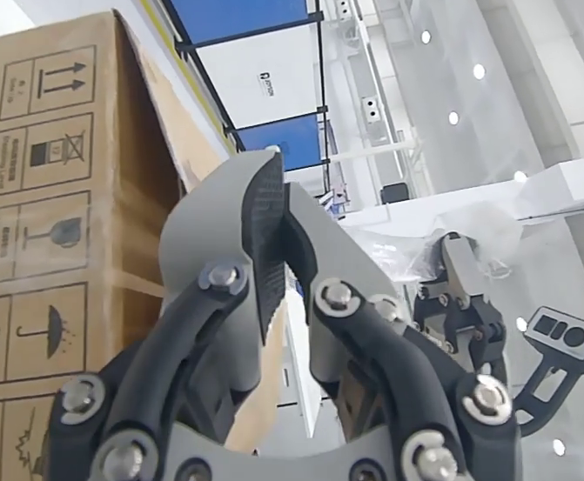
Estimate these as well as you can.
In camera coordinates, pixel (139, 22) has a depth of 233.5 centimetres.
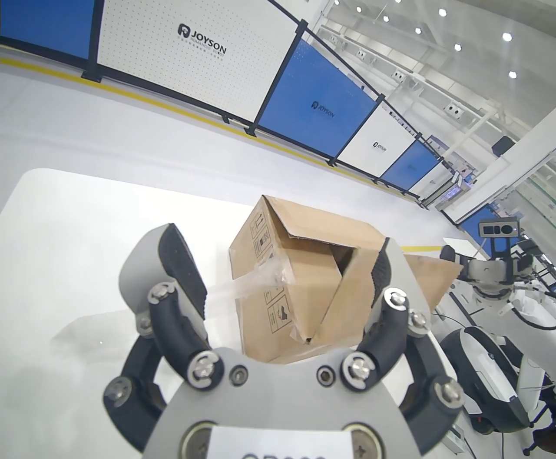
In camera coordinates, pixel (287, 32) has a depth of 178.7 centimetres.
